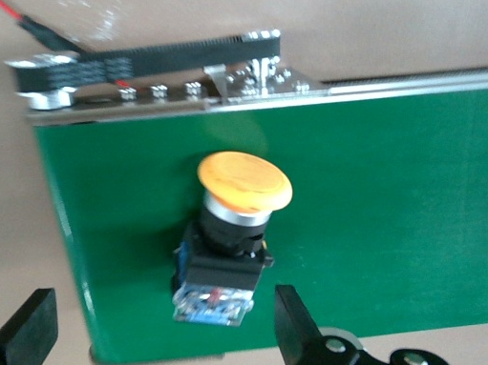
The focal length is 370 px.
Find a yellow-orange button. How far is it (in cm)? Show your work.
Location: (246, 184)
Opposite edges: (199, 168), (290, 199)
Apparent size = sqrt((290 - 199)^2 + (199 - 168)^2) = 96 px
Physical size: about 4.2 cm
Distance from the camera = focal length * physical size / apparent size = 370 * 4.2 / 96 = 16.2 cm
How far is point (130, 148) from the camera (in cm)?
16.5
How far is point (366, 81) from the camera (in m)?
0.231
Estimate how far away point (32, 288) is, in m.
0.277
